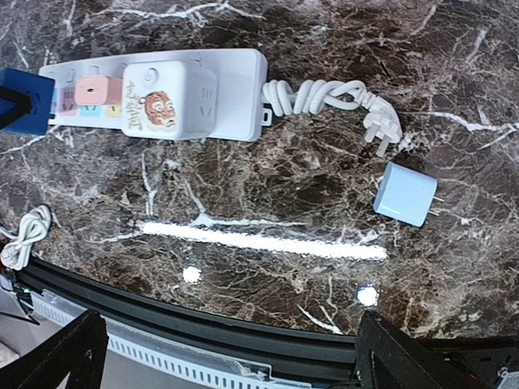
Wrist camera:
**Suppose this photo were printed on window glass so it reads correctly from indoors. Seen from outdoors, is the dark blue cube adapter at pixel [33, 85] to the left or right of the small pale blue cube-shaped plug at pixel [406, 193]?**
right

**If a cloth were dragged sideways across the view toward the left, which would be the final one it met, the pink plug at pixel [99, 90] or the small pale blue cube-shaped plug at pixel [406, 193]?**
the pink plug

**If arms enter from the left and right edges of the photo and the nearer arm always does the grasp, should the right arm take the pink plug at pixel [99, 90]?**
no

**Where would you grab the dark blue cube adapter at pixel [33, 85], its right or left side, to pull it out toward the nearest side edge of the image?**
left

